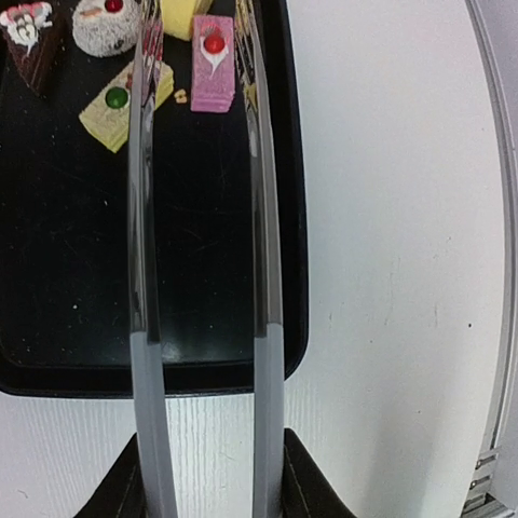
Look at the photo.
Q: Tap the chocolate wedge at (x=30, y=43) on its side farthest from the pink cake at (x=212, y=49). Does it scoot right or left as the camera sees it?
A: Right
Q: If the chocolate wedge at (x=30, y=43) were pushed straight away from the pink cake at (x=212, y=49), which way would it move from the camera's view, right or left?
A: Left
